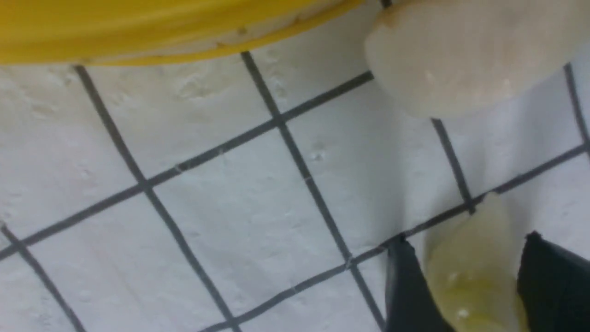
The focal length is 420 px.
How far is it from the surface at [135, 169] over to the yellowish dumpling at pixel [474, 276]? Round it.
10 cm

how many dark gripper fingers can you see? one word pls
Two

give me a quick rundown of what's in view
A white surface with a dark grid pattern fills most of the view, with part of a yellow object at the top left. A pale, rounded, dumpling-like item sits at the top right. Near the bottom right, a yellower one is between the gripper's dark fingers.

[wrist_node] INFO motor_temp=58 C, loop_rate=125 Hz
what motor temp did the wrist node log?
The wrist node logged a motor temp of 58 C.

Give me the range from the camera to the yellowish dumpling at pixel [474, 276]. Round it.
12 cm

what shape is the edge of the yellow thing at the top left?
Its edge is curved, like the rim of a bowl or plate.

